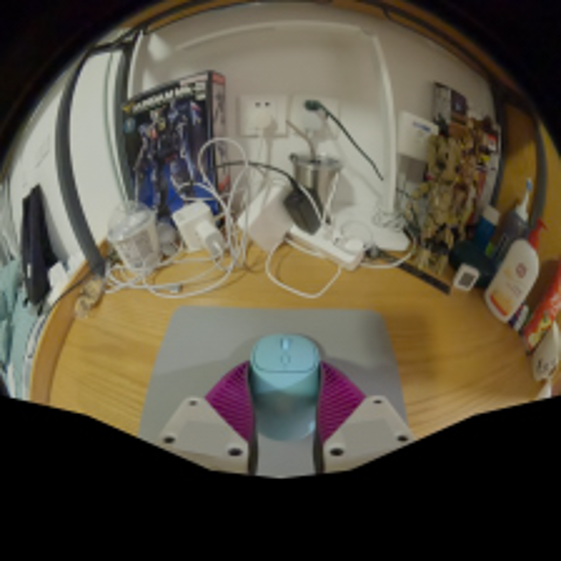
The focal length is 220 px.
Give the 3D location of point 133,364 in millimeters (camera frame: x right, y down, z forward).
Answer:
(-173, 99, 199)

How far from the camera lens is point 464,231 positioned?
283 millimetres

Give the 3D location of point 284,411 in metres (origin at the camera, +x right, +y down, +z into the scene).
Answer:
(0.002, 0.089, 0.128)

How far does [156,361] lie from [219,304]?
4.26 inches

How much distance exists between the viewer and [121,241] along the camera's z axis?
0.853 feet

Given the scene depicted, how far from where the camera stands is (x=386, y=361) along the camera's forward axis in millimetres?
207

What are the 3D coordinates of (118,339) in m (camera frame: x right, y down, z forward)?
(-0.214, 0.079, 0.222)

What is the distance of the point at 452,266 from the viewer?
327 millimetres

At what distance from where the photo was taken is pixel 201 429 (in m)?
0.073

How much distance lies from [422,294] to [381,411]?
10.16 inches

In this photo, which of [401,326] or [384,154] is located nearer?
[401,326]

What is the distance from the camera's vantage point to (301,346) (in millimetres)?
146

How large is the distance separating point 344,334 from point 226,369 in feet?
0.438

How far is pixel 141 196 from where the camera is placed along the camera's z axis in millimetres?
347

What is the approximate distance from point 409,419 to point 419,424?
15 mm

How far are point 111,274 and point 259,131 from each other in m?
0.368

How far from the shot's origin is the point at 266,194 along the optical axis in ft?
0.954

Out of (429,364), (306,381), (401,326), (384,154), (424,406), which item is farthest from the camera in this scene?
(384,154)

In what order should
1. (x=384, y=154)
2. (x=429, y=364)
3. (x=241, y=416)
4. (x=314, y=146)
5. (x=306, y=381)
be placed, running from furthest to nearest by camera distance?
(x=314, y=146), (x=384, y=154), (x=429, y=364), (x=306, y=381), (x=241, y=416)

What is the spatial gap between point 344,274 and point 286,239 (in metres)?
0.113

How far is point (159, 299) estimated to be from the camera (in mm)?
275

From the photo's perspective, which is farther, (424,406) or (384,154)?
(384,154)

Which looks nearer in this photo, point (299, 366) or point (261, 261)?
point (299, 366)
